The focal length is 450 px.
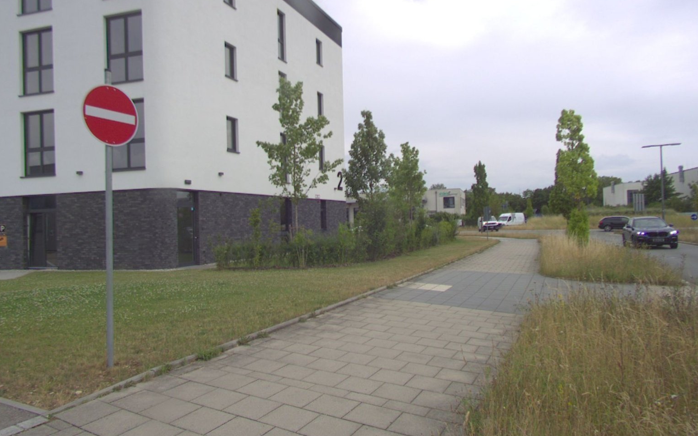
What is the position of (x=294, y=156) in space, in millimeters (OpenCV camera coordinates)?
(-1793, -1961, 14879)

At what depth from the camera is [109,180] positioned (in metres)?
16.4

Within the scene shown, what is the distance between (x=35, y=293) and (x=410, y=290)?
867cm

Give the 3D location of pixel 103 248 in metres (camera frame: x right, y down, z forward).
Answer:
(-9.16, 1.12, 16.44)

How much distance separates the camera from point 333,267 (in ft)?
45.5

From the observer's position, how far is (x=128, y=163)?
16433 mm

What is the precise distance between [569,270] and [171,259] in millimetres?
12816

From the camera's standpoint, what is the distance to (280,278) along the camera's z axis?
38.0 ft

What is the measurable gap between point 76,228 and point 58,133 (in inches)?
144

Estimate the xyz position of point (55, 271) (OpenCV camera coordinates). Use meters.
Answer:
(-11.28, 2.02, 16.82)

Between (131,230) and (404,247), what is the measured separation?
11286 mm

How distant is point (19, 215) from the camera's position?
17354 millimetres

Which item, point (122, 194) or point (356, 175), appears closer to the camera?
point (122, 194)

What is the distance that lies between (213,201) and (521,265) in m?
11.9

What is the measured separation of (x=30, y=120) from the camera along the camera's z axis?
701 inches

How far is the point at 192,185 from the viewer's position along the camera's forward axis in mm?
17254

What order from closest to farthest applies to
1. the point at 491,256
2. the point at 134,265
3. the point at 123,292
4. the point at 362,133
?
the point at 123,292 → the point at 134,265 → the point at 491,256 → the point at 362,133

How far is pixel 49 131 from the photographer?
17.5 m

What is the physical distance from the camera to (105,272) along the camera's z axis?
16.0 meters

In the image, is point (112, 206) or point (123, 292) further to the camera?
point (112, 206)

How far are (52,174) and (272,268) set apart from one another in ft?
33.2

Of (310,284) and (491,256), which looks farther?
(491,256)

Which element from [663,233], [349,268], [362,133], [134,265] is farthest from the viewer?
[663,233]
